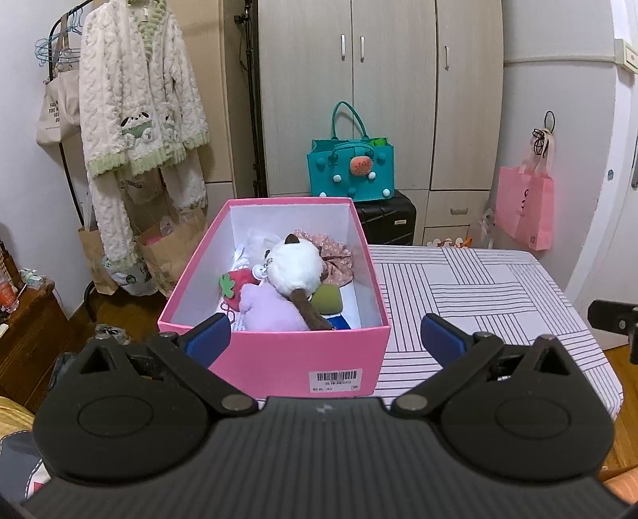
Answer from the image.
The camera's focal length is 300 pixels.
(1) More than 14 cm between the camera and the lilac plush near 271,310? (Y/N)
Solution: Y.
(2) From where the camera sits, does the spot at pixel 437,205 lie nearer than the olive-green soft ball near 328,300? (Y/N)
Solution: N.
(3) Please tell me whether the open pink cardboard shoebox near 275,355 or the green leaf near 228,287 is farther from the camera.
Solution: The green leaf.
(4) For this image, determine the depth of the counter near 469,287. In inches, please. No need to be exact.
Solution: 18 in.
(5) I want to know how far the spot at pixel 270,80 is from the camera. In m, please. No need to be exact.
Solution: 0.99 m.
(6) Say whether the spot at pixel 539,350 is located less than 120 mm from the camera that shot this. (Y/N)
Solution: Y.
